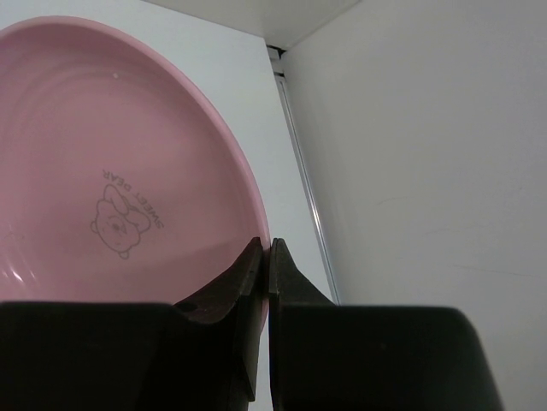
What's the distance from my viewpoint to pixel 379,203?
61.1 centimetres
Checking: how far is pixel 298,110 from my camera right now?
69.2 centimetres
Do you think pixel 426,390 or the pink plate located at 111,171 is closer to the camera?
Pixel 426,390
How far into the scene is pixel 122,13, counting from the camera?
42.9 centimetres
Is pixel 85,30 further away from the camera than pixel 472,158? (Y/N)
N
the depth at pixel 400,66?
55.7 centimetres
How far apart are pixel 298,110 and the pink plate located at 111,171 in real space, point to point?
55.5 centimetres
